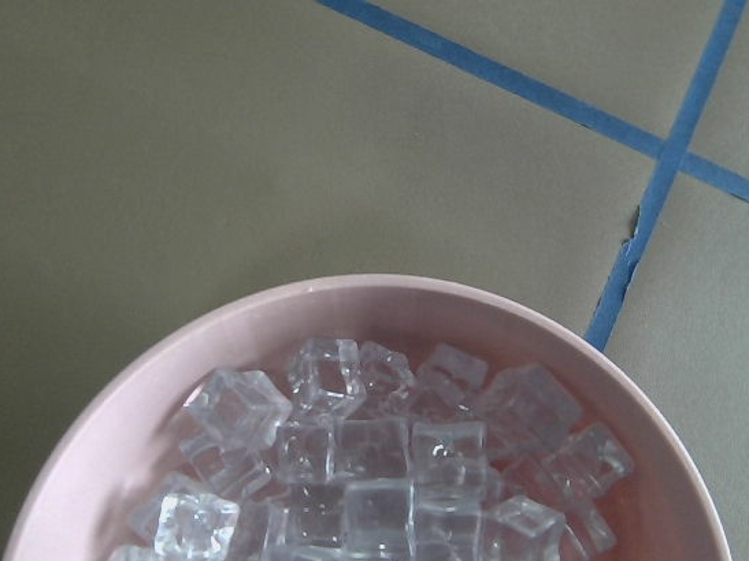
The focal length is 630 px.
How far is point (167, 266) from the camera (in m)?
0.27
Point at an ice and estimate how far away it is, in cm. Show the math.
Location: (238, 407)
Edge pixels: (209, 375), (273, 439)
Apparent size = sqrt((273 - 209)^2 + (439 - 375)^2) = 91 px
Physical size: about 3.0 cm
Depth = focal length * physical size / apparent size = 630 * 3.0 / 91 = 20.8 cm
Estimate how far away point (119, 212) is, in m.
0.27
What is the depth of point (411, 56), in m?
0.28
